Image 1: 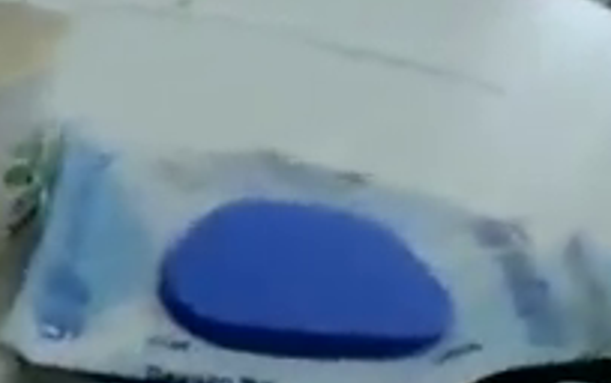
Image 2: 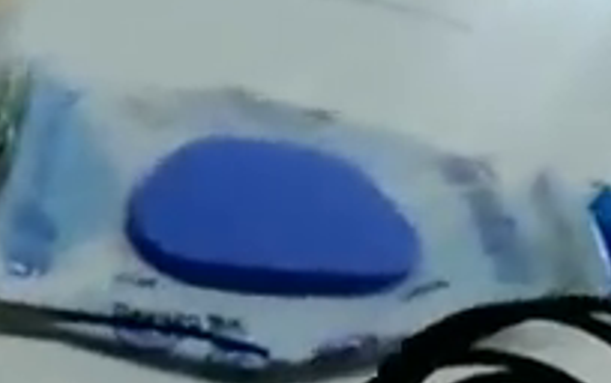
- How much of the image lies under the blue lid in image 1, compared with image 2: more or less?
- Less.
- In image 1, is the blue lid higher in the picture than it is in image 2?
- No.
